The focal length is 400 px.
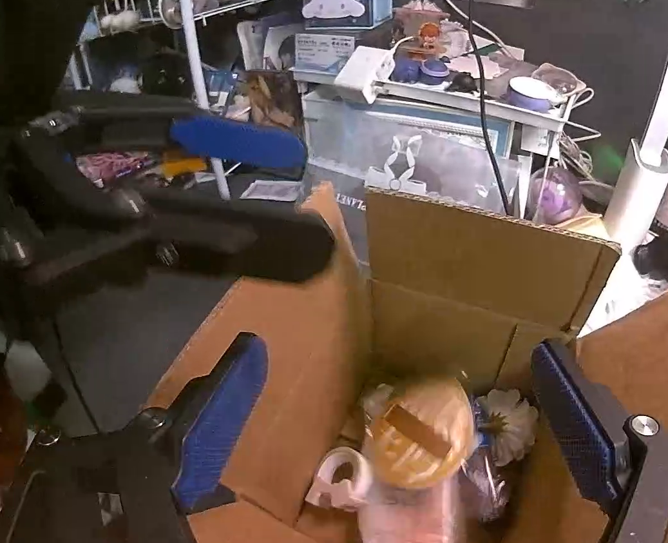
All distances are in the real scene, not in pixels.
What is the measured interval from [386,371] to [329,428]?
7.5 centimetres

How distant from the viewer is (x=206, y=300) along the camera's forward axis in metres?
0.398

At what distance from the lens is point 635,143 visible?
0.984 ft

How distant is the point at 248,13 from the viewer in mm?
526

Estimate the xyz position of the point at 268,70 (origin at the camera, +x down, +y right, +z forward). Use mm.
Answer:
(-254, -92, 460)

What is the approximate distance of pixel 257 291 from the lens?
0.166 m

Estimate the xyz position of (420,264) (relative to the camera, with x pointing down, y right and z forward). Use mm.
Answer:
(-4, 47, 213)

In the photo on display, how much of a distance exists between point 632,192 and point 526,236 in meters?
0.258

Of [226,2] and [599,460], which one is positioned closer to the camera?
[599,460]

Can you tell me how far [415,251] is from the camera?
0.208 meters

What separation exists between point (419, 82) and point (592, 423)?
15.29 inches

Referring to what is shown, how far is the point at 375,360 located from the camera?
0.303m

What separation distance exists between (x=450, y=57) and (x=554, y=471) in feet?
1.412

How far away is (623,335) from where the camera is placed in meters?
0.157

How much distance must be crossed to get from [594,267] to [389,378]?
0.612 feet

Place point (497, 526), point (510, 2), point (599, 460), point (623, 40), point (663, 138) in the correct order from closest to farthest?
1. point (599, 460)
2. point (497, 526)
3. point (663, 138)
4. point (623, 40)
5. point (510, 2)

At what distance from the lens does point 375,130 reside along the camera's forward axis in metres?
0.395

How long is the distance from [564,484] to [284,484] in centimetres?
15.1

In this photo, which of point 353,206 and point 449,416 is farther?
point 353,206

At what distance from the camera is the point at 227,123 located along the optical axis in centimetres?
15.8

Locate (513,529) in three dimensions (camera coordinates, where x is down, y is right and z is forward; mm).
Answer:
(161, 101, 187)

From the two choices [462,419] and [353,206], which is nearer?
[462,419]

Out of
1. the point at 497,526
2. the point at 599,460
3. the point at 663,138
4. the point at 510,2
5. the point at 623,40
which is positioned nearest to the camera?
the point at 599,460
